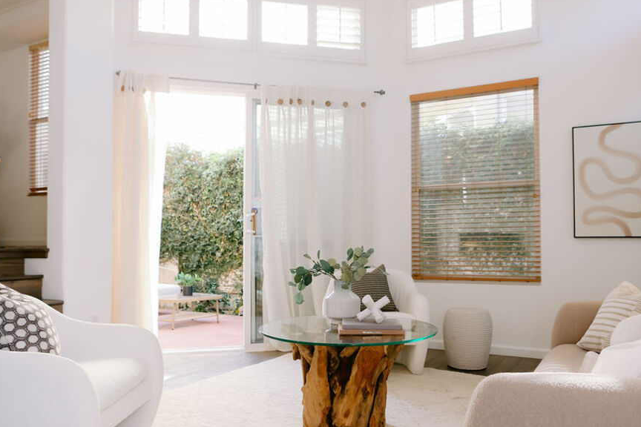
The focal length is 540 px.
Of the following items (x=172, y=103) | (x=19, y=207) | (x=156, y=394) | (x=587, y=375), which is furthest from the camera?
(x=172, y=103)

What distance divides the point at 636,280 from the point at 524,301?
862 millimetres

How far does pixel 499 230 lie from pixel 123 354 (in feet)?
10.6

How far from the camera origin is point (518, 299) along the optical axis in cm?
450

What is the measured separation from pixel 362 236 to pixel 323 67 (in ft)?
5.36

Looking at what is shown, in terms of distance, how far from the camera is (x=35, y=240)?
588cm

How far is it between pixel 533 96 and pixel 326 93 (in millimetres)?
1813

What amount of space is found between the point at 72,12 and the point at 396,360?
12.1ft

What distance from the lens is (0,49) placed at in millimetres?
6229

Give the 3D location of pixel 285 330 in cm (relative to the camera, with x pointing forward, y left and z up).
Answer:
(290, 19, -63)

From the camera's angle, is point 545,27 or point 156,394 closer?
point 156,394

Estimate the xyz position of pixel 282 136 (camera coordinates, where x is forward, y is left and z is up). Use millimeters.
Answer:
(4857, 343, 692)

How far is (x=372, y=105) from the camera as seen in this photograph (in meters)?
5.02

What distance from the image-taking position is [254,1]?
492cm

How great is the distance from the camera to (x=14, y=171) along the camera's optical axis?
6.07 metres

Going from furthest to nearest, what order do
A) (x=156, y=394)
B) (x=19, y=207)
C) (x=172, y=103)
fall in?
(x=172, y=103)
(x=19, y=207)
(x=156, y=394)

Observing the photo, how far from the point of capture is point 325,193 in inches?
193

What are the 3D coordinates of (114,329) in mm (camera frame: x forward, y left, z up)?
(2654, 1010, -571)

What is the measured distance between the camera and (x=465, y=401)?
3193mm

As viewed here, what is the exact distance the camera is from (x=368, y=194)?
4964mm

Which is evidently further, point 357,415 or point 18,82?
point 18,82

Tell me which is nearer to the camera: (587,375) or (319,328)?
(587,375)

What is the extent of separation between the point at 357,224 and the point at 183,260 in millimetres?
4266
